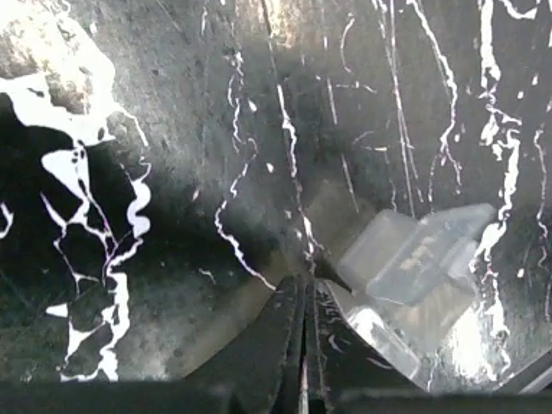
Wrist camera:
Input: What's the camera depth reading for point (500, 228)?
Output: Roughly 8.1 inches.
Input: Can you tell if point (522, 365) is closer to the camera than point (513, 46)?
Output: No
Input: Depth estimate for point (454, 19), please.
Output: 6.5 inches from the camera.
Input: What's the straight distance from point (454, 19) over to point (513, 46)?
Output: They're about 1.2 inches apart.
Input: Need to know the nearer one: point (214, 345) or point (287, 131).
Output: That would be point (214, 345).
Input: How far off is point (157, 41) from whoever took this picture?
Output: That's 4.9 inches.
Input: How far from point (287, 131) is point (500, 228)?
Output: About 4.0 inches, straight-line.
